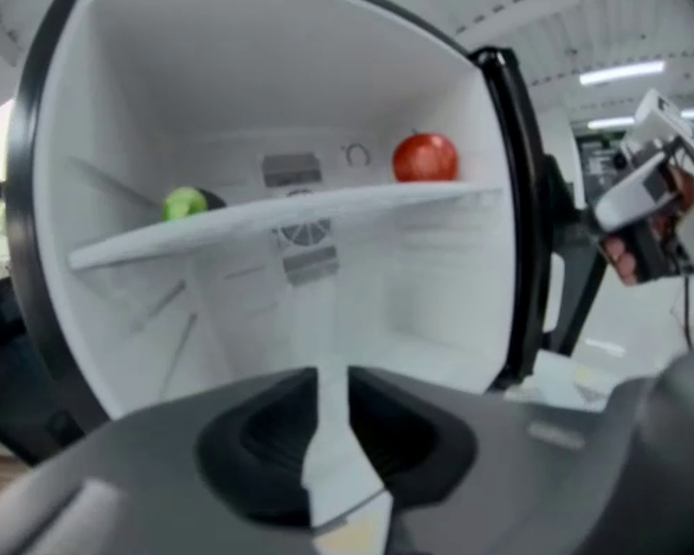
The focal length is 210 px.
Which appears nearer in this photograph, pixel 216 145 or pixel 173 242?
pixel 173 242

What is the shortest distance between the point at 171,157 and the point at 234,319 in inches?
8.74

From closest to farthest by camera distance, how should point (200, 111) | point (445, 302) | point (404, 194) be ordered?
point (404, 194), point (200, 111), point (445, 302)

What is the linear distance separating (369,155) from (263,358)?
37.5 centimetres

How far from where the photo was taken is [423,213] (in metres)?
0.316

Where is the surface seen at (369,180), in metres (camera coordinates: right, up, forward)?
(0.040, 0.168, 0.340)

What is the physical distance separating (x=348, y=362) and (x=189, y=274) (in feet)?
0.945

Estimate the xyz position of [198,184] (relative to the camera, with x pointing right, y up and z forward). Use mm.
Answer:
(-181, 113, 206)

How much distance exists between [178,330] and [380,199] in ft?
0.642

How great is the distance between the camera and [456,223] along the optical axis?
276mm

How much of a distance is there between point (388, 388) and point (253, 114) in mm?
295

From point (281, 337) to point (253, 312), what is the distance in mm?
57

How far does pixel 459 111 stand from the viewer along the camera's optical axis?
0.209m

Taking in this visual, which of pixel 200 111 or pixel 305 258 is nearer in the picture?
pixel 200 111

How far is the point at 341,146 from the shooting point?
0.997 feet

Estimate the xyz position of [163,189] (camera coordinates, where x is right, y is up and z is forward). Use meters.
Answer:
(-0.202, 0.095, 0.170)

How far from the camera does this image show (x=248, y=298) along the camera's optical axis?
264 mm

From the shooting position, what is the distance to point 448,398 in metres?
0.068

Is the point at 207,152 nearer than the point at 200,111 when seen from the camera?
No

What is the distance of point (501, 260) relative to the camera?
241mm

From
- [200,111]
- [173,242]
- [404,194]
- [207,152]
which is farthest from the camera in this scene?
[207,152]

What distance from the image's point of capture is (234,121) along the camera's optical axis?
195 millimetres

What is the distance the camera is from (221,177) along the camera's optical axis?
22.0 cm
